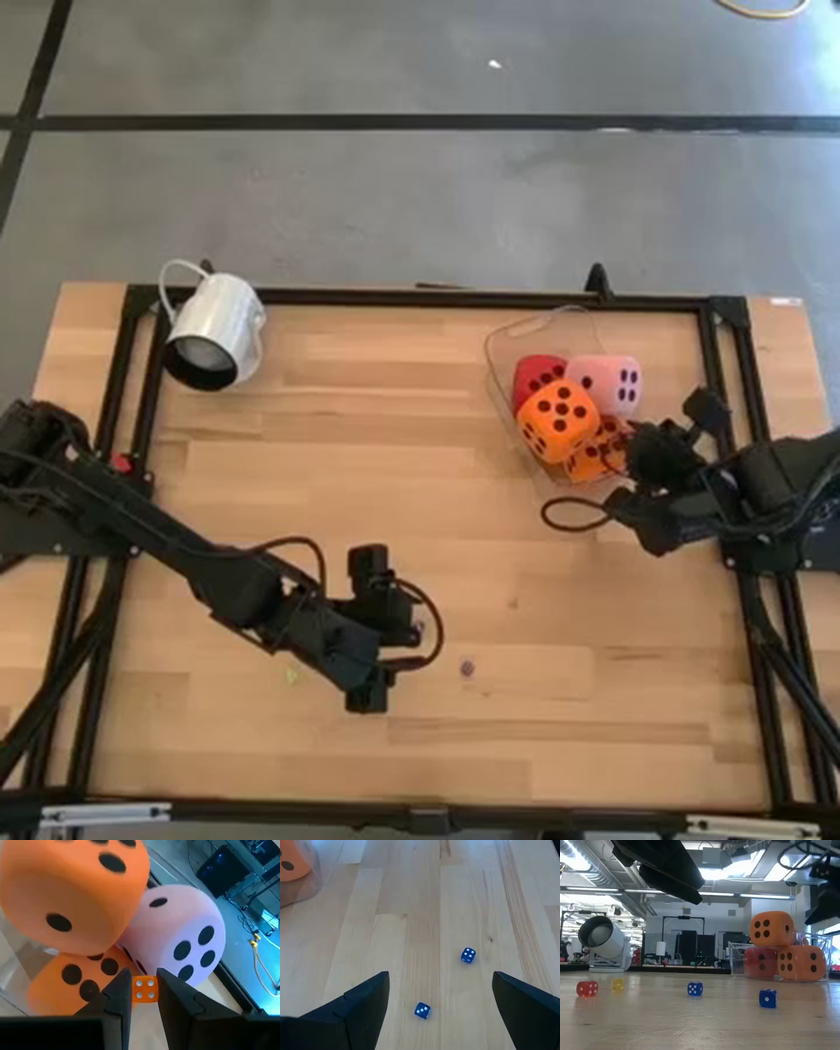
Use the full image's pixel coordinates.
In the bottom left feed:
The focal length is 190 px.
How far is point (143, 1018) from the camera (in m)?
0.24
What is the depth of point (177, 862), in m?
2.52
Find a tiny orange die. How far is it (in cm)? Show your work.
Position in the image: (145, 988)
Edges: (145, 976), (145, 1002)
Size in the image = 1002 - 976 = 26 px
Real size: about 1.3 cm
Distance from the camera = focal length * real size / size in the image = 190 * 1.3 / 26 = 9.5 cm
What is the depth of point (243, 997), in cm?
35.8
